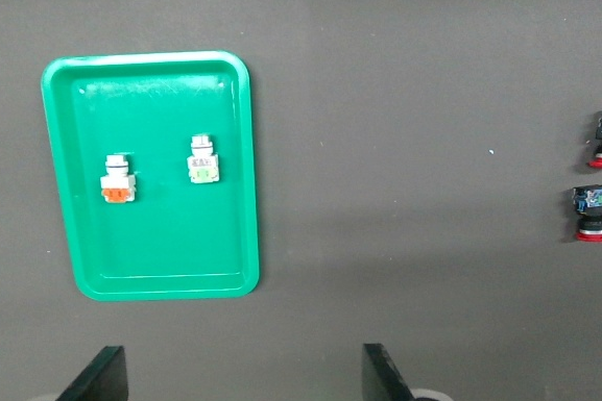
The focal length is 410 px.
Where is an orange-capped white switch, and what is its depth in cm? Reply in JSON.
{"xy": [118, 183], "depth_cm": 54.0}
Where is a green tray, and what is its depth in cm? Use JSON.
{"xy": [183, 241], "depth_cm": 58.7}
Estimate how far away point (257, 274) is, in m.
0.572
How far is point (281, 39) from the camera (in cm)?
51.8
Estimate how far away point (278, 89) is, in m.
0.533
